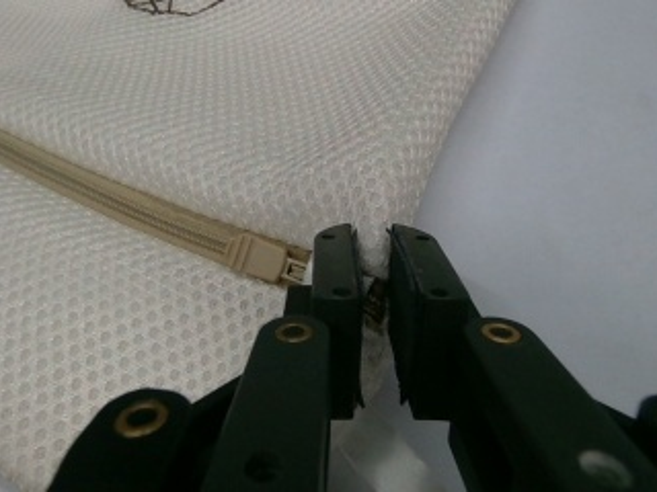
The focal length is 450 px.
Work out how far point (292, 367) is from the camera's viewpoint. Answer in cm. 6.1 cm
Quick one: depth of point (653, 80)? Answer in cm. 15.7 cm
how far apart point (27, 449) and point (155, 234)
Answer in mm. 61 mm
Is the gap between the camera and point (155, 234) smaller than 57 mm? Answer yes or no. no
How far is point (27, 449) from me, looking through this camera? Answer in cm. 9.6 cm
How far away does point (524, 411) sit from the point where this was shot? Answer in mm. 52 mm
